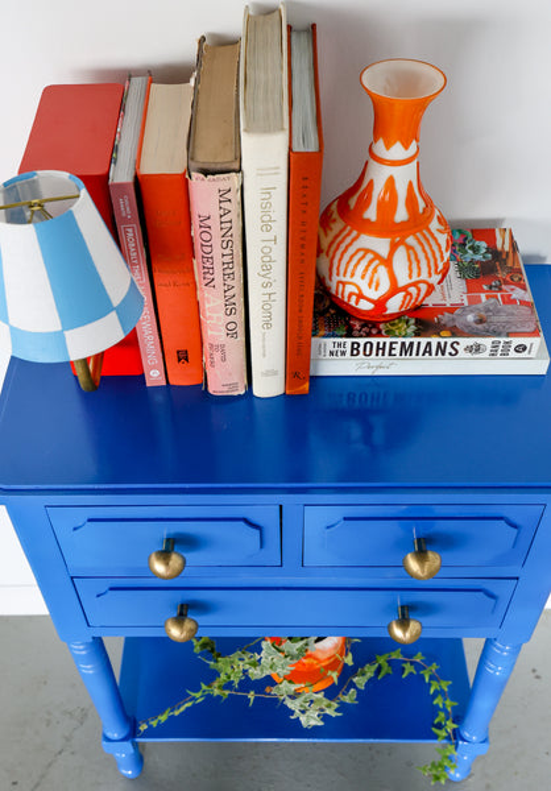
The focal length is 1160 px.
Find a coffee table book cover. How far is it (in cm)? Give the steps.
Position in the image: (448, 313)
Edge pixels: (311, 352), (527, 289)
Span in the image = sqrt((527 - 311)**2 + (352 - 289)**2) = 225 px
Actual span ~ 23.5 cm
Depth = focal length * actual span / span in the image = 1160 * 23.5 / 225 = 121.2 cm
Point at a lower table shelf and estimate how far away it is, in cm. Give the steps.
Position in the image: (273, 720)
Edge pixels: (123, 694), (465, 699)
Span in the image = sqrt((465 - 123)**2 + (699 - 694)**2) = 342 px
Actual span ~ 47.6 cm
Depth = focal length * actual span / span in the image = 1160 * 47.6 / 342 = 161.5 cm
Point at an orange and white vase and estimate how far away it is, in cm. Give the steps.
Position in the image: (386, 207)
Edge pixels: (373, 321), (407, 59)
Span in the image = sqrt((407 - 373)**2 + (321 - 59)**2) = 264 px
Actual span ~ 26.1 cm
Depth = focal length * actual span / span in the image = 1160 * 26.1 / 264 = 114.7 cm
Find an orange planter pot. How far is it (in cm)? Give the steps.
Position in the image: (317, 663)
Edge pixels: (277, 682), (346, 649)
Span in the image = sqrt((346 - 277)**2 + (682 - 649)**2) = 76 px
Actual span ~ 10.3 cm
Depth = focal length * actual span / span in the image = 1160 * 10.3 / 76 = 157.2 cm
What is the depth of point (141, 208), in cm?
109.2
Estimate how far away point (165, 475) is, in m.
1.140
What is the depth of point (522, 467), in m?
1.137
